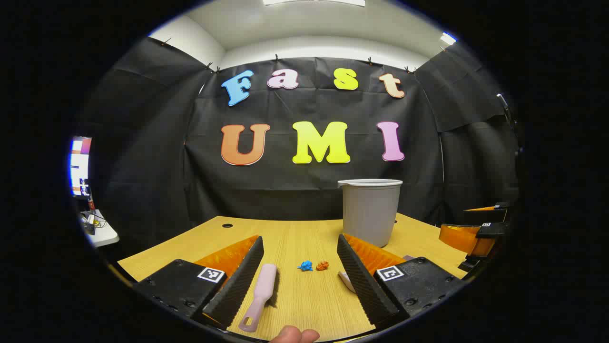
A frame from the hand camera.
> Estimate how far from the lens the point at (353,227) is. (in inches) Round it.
16 in
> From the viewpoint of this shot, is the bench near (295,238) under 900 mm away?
yes
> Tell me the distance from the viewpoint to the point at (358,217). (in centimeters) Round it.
40 cm
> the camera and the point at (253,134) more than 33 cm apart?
yes
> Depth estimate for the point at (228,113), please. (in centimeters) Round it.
80 cm
